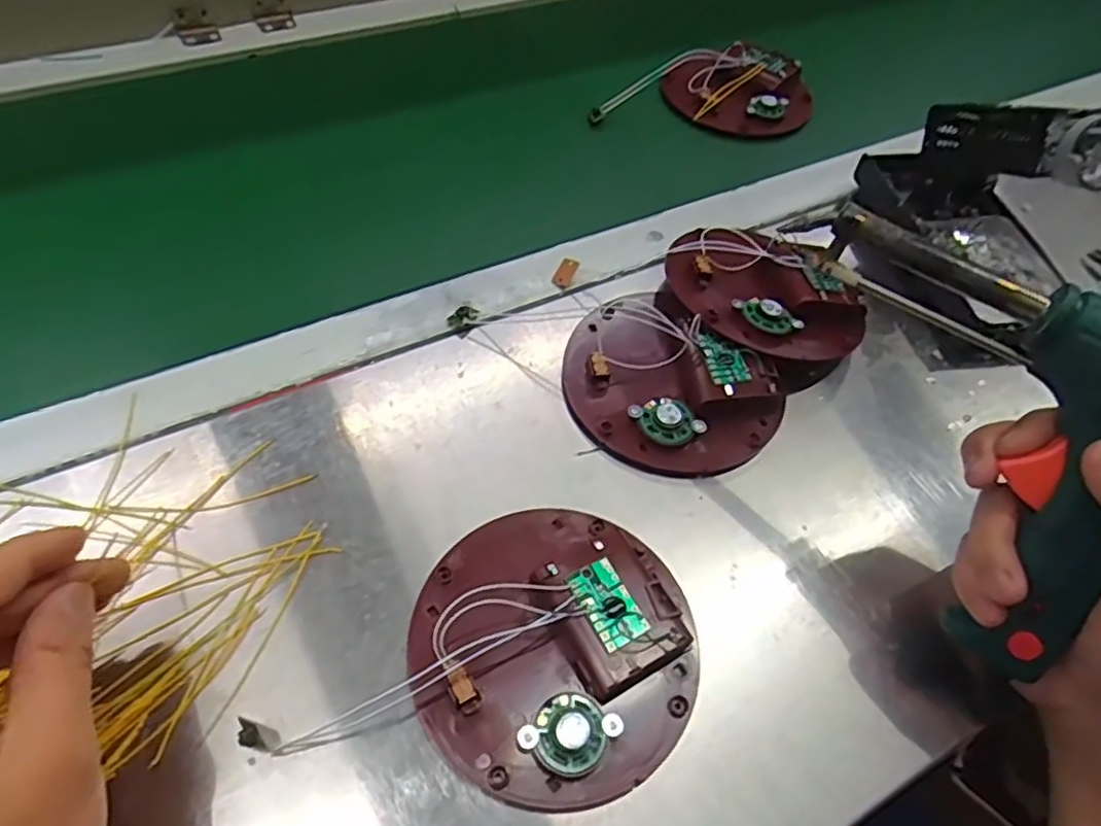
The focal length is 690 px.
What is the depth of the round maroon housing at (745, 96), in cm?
55.9
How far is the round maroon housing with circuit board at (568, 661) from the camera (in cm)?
28.5
